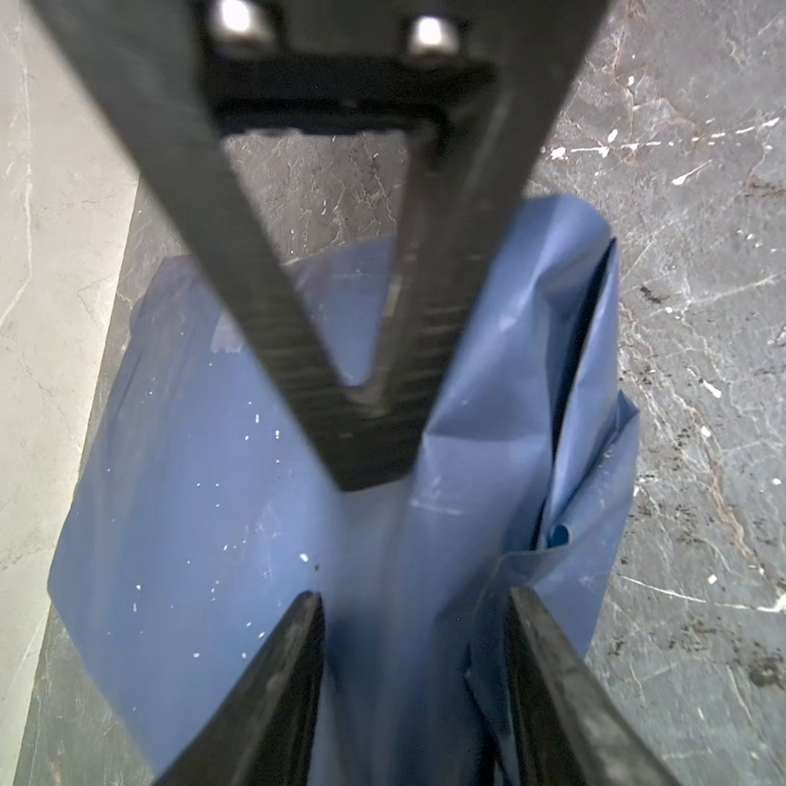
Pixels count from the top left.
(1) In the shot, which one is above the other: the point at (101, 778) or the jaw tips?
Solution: The jaw tips.
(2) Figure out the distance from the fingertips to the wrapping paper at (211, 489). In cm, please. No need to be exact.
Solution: 7 centimetres.
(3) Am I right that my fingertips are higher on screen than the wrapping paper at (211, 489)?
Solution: No.
